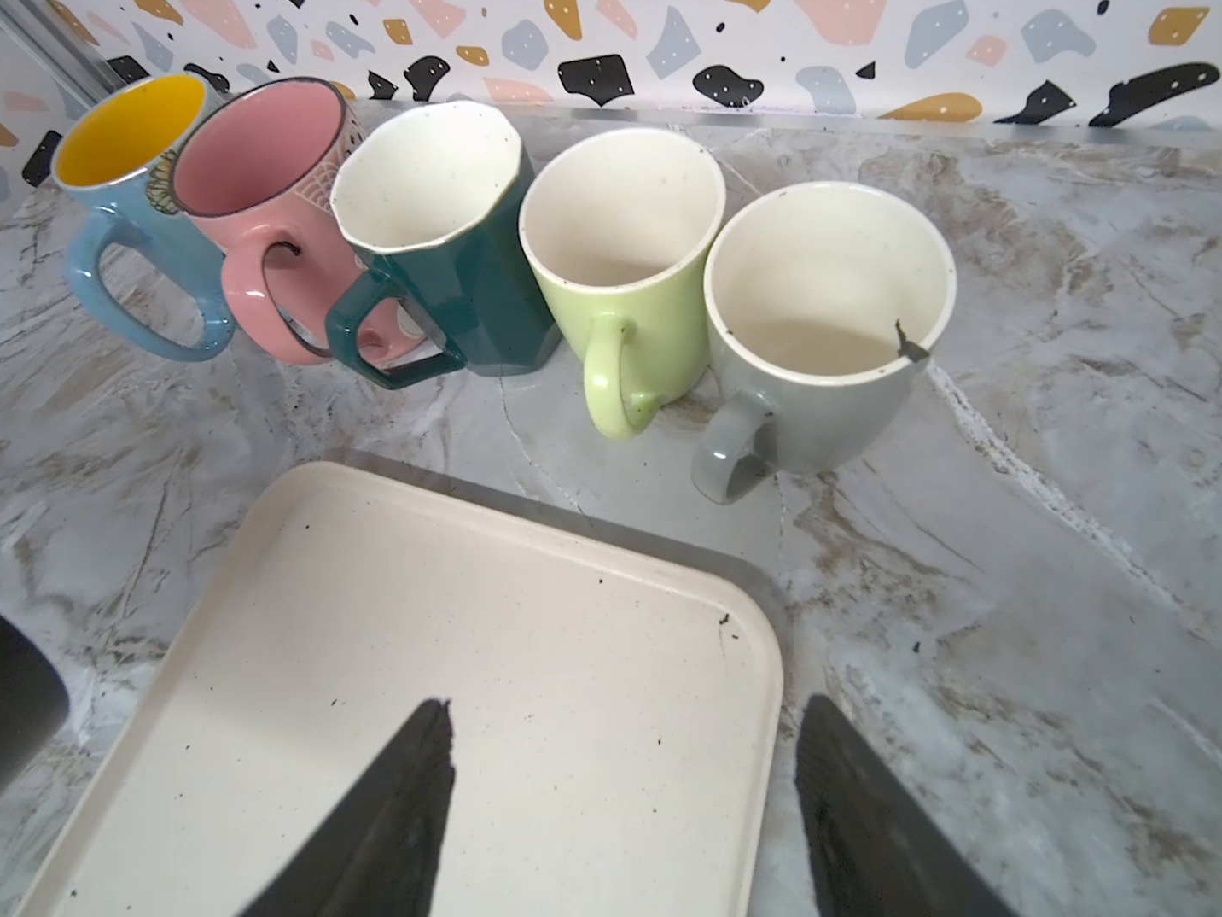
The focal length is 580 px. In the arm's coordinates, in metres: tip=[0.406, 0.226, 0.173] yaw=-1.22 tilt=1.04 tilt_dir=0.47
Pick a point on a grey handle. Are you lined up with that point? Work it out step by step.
Grey handle: at (736, 441)
Where the gripper would land if lowered straight down: (693, 760)
Gap right in the picture ≈ 0.026 m
Gap up in the picture ≈ 0.081 m
Picture right, in the arm's axes = (cos(yaw), sin(yaw)) = (cos(-1.22), sin(-1.22)) = (0.344, -0.939)
Picture up, in the arm's axes = (-sin(yaw), cos(yaw)) = (0.939, 0.344)
Move = gap right × picture right + gap up × picture up = 0.026 × (0.344, -0.939) + 0.081 × (0.939, 0.344) = (0.085, 0.003) m
New position = tip + move = (0.406, 0.226) + (0.085, 0.003) = (0.491, 0.229) m
Distance to move = √(0.085² + 0.003²) = 0.085 m
Lined up (within 0.02 m)? 0.085 ≥ 0.02, so no
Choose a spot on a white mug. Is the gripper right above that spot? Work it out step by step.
White mug: at (828, 264)
Where the gripper would land if lowered straight down: (693, 760)
Gap right in the picture ≈ 0.071 m
Gap up in the picture ≈ 0.156 m
Picture right, in the arm's axes = (cos(yaw), sin(yaw)) = (cos(-1.22), sin(-1.22)) = (0.344, -0.939)
Picture up, in the arm's axes = (-sin(yaw), cos(yaw)) = (0.939, 0.344)
Move = gap right × picture right + gap up × picture up = 0.071 × (0.344, -0.939) + 0.156 × (0.939, 0.344) = (0.171, -0.013) m
New position = tip + move = (0.406, 0.226) + (0.171, -0.013) = (0.577, 0.213) m
Distance to move = √(0.171² + (-0.013)²) = 0.171 m
Lined up (within 0.02 m)? 0.171 ≥ 0.02, so no
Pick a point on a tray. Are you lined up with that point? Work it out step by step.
Tray: at (384, 594)
Where the gripper would land if lowered straight down: (693, 760)
Gap right in the picture ≈ -0.142 m
Gap up in the picture ≈ 0.065 m
Picture right, in the arm's axes = (cos(yaw), sin(yaw)) = (cos(-1.22), sin(-1.22)) = (0.344, -0.939)
Picture up, in the arm's axes = (-sin(yaw), cos(yaw)) = (0.939, 0.344)
Move = gap right × picture right + gap up × picture up = -0.142 × (0.344, -0.939) + 0.065 × (0.939, 0.344) = (0.012, 0.156) m
New position = tip + move = (0.406, 0.226) + (0.012, 0.156) = (0.418, 0.382) m
Distance to move = √(0.012² + 0.156²) = 0.156 m
Lined up (within 0.02 m)? 0.156 ≥ 0.02, so no
